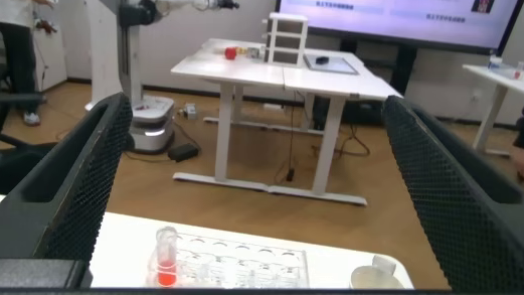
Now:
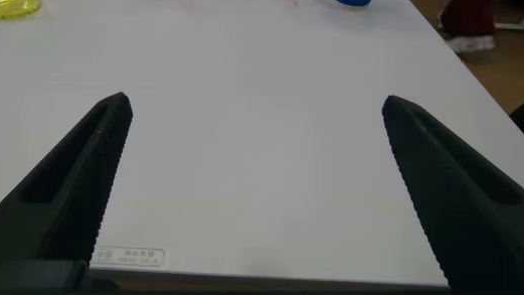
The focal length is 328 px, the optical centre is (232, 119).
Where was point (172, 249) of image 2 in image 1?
out of view
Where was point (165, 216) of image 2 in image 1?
out of view
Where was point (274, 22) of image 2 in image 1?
out of view
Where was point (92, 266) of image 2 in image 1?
out of view
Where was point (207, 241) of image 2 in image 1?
out of view
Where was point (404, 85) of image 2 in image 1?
out of view
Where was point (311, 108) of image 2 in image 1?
out of view
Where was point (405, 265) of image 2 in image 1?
out of view
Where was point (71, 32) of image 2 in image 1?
out of view
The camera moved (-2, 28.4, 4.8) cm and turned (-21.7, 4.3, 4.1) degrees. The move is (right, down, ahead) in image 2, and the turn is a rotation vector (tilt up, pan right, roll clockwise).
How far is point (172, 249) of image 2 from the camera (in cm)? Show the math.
Match in image 1: out of view, so can't triangulate
Estimated depth ~ 22.2 cm
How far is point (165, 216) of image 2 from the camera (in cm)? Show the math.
Match in image 1: out of view, so can't triangulate
Estimated depth ~ 23.9 cm
